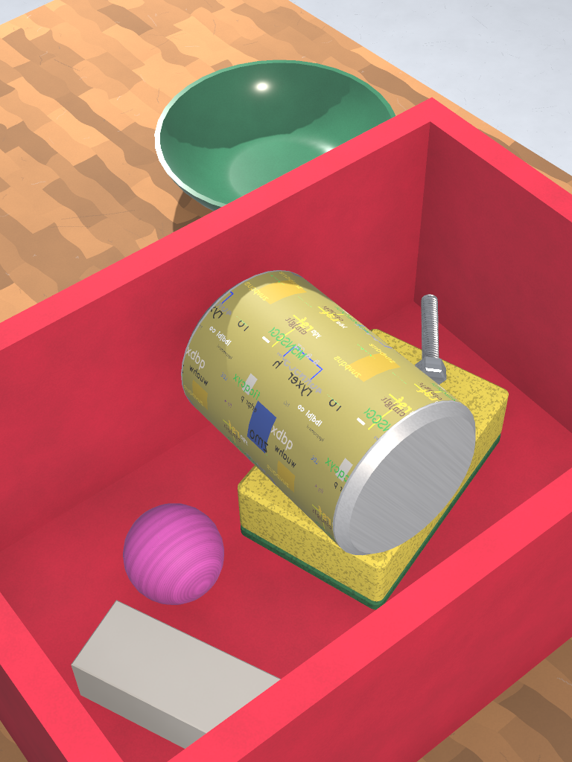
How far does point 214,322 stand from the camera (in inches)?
19.75

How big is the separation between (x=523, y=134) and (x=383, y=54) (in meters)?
0.272

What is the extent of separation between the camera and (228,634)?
0.516 metres

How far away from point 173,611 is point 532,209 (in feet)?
0.760

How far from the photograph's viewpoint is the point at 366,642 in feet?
1.258

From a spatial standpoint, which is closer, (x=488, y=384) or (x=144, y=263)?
(x=144, y=263)

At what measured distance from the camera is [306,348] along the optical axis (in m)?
0.479

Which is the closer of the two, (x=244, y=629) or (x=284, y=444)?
(x=284, y=444)

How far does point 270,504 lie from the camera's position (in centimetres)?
51.6

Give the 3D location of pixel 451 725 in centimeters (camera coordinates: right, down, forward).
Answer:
(6.6, 13.7, 48.2)

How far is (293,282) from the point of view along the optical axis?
51.3cm

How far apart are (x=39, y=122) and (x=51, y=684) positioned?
1.501ft

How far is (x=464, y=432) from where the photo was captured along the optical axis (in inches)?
18.76

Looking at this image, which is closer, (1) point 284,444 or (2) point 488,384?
(1) point 284,444

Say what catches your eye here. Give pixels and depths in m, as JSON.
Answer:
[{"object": "ball", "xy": [173, 554], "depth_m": 0.497}, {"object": "can", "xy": [328, 411], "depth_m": 0.461}]

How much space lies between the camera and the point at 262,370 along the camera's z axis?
18.98 inches

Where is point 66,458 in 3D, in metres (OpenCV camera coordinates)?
(-0.096, 0.034, 0.534)
